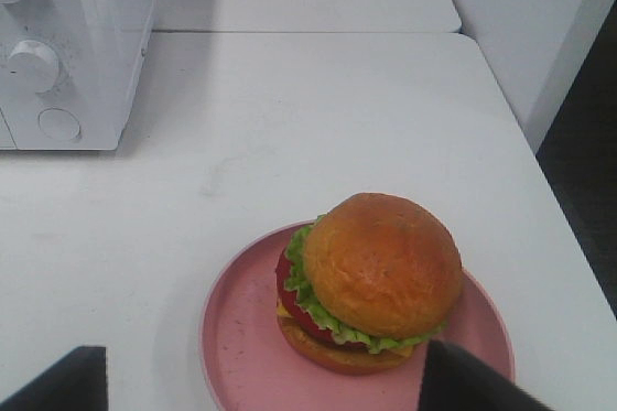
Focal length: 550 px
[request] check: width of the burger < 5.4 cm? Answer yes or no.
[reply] no
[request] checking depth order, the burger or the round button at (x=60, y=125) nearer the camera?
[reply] the burger
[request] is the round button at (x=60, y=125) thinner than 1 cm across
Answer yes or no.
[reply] no
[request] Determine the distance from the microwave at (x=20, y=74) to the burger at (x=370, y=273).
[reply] approximately 31.5 cm
